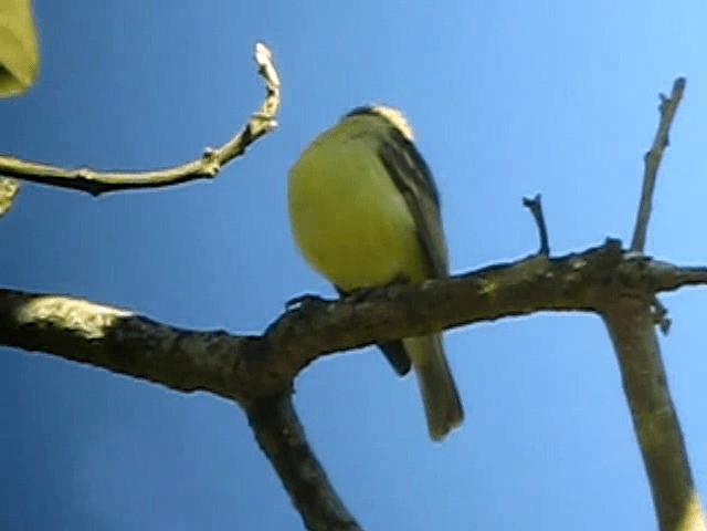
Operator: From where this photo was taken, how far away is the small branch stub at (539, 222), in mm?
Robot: 1002 mm
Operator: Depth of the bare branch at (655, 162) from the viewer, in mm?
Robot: 986 mm
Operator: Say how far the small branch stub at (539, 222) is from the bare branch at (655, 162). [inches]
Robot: 2.3 in
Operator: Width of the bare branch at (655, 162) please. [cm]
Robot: 0.7 cm
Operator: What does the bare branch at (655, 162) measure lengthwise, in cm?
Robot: 7.9 cm
